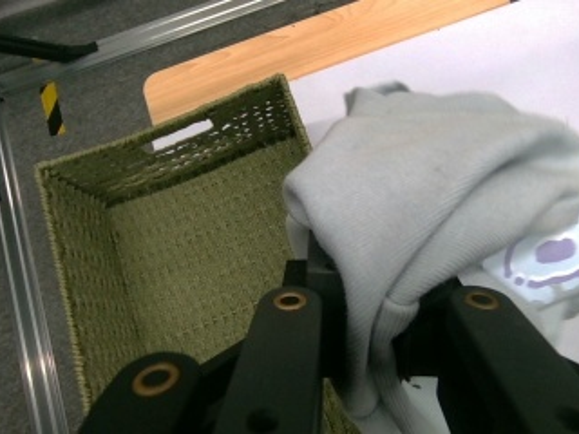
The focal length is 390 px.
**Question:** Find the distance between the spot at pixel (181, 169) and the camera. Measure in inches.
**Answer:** It's roughly 18.6 in from the lens.

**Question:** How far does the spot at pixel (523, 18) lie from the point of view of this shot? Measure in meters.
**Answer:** Its depth is about 0.488 m.

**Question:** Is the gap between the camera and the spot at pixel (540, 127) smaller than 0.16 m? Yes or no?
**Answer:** Yes

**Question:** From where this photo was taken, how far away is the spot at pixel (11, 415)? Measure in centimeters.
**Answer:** 112.0 cm, roughly.

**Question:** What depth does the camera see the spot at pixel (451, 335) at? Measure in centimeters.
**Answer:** It's 6.9 cm away.

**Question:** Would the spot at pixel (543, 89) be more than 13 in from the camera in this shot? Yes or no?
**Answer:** Yes

